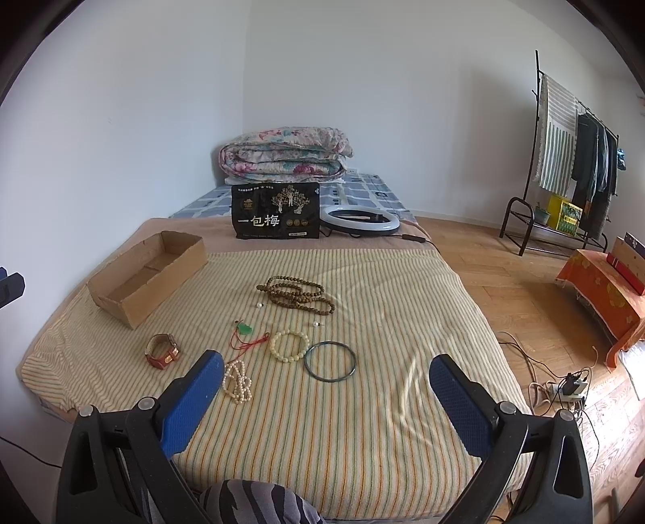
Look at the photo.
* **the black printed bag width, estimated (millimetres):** 149
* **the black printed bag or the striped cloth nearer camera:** striped cloth
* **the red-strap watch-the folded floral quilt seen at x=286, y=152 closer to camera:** red-strap watch
